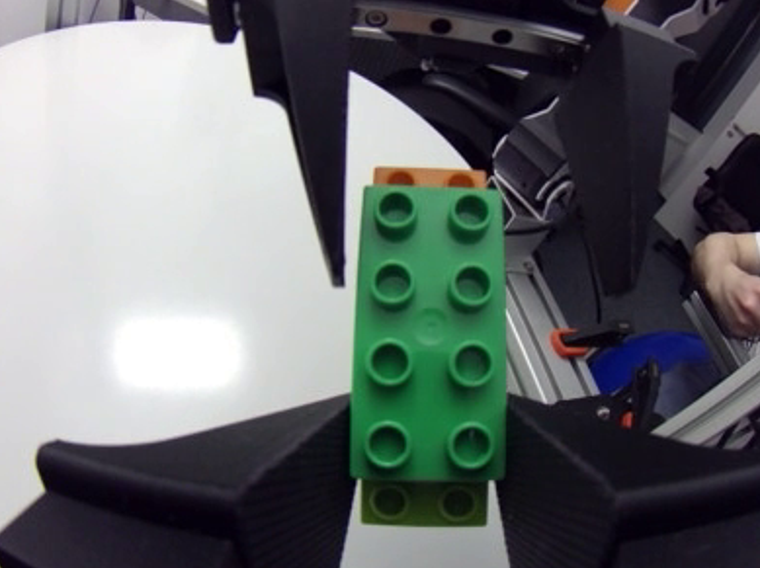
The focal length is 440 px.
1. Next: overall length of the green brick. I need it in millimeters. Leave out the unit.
64
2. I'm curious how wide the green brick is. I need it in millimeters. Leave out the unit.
31
